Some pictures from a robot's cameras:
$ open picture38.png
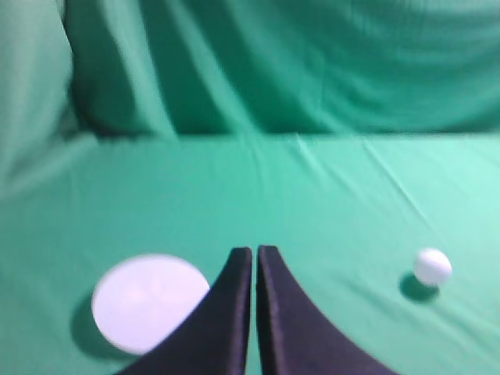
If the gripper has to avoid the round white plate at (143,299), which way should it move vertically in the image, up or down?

Up

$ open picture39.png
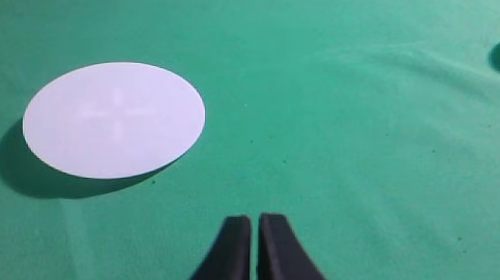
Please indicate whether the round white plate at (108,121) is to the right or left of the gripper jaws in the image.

Left

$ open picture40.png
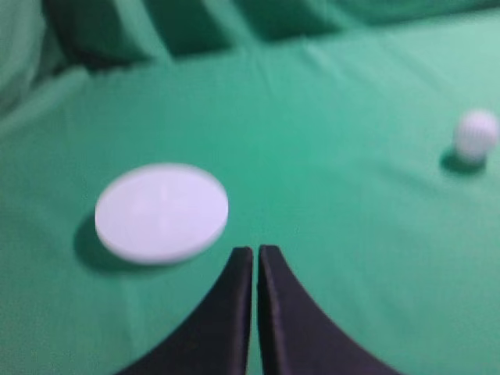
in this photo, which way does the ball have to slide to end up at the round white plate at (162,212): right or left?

Left

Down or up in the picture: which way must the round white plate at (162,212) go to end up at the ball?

Up

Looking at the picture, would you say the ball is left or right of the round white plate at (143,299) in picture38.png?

Right

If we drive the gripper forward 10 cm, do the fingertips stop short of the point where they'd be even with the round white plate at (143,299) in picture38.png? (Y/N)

Y

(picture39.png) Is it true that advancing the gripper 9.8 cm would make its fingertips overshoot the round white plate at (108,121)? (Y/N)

N

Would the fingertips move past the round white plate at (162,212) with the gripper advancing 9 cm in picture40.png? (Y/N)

N

